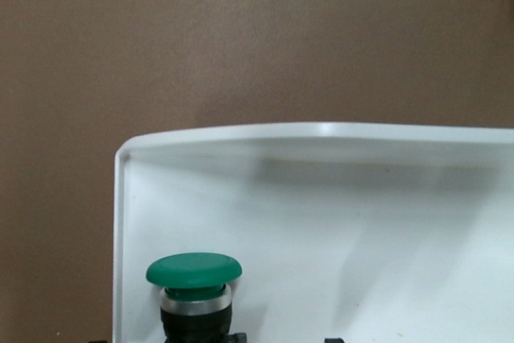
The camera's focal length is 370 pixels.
Q: What is the longest dimension of the green cap located at (193, 277)? Tell me briefly.
A: close to 3.8 centimetres
Q: What's the distance to the green cap located at (193, 277) from the camera position? Tell me briefly.
A: About 14.4 centimetres.
